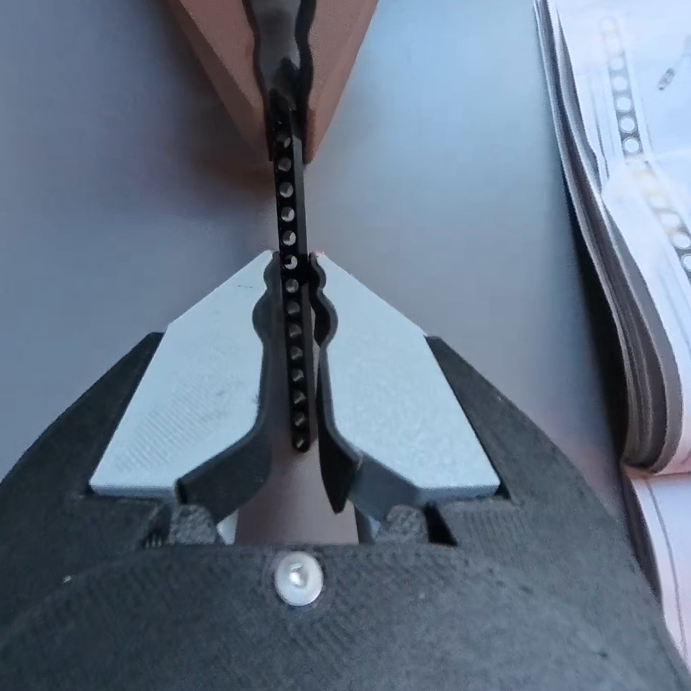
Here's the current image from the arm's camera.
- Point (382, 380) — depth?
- 8.6 centimetres.
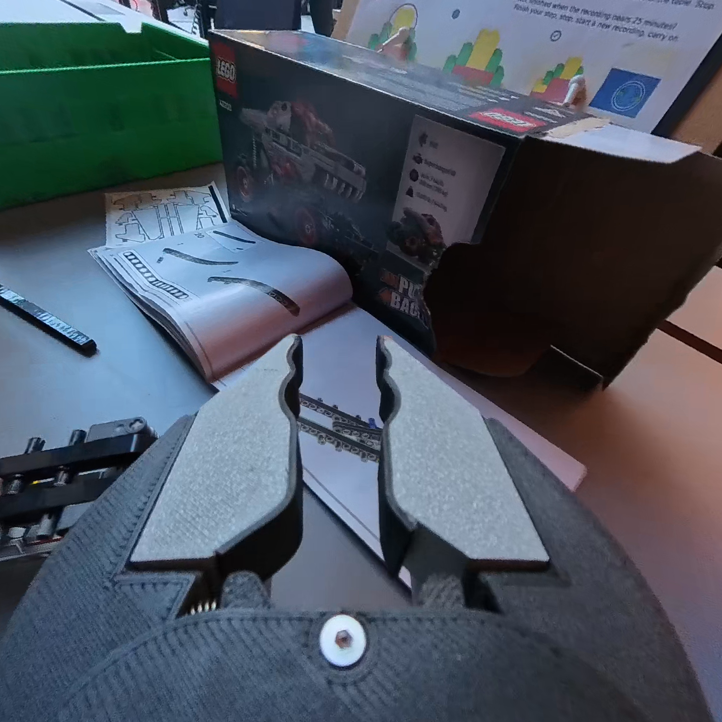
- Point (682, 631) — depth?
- 17.5 centimetres.
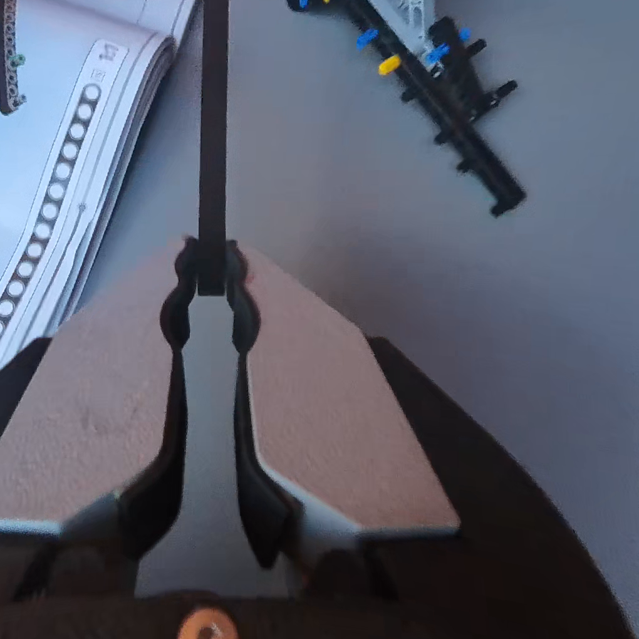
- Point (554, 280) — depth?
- 24.2 centimetres.
